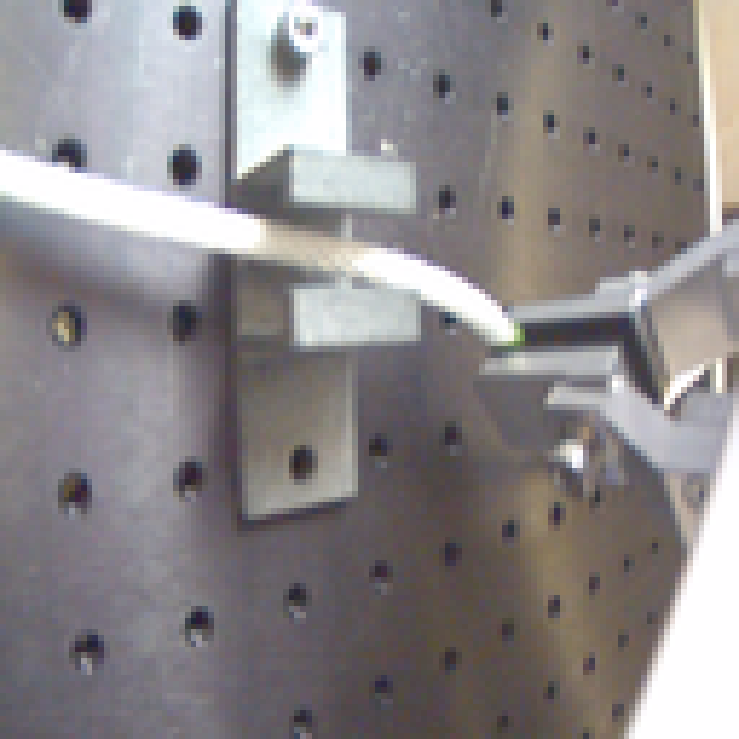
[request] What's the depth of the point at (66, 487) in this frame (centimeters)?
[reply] roughly 12.2 cm
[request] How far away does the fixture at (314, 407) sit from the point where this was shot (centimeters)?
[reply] roughly 13.8 cm
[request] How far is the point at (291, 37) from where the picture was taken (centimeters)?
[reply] roughly 12.8 cm
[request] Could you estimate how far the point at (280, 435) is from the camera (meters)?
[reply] roughly 0.133 m
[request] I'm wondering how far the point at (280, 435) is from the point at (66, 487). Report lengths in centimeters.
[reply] roughly 5.0 cm
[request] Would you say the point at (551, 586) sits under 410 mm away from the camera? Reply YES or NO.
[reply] YES
